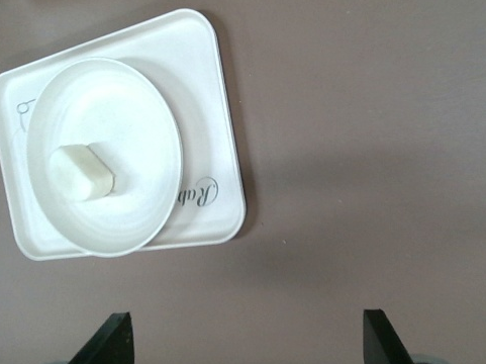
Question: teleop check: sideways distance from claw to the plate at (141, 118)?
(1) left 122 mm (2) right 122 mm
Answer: (1) left 122 mm

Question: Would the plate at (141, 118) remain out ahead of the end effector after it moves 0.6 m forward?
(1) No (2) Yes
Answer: (1) No

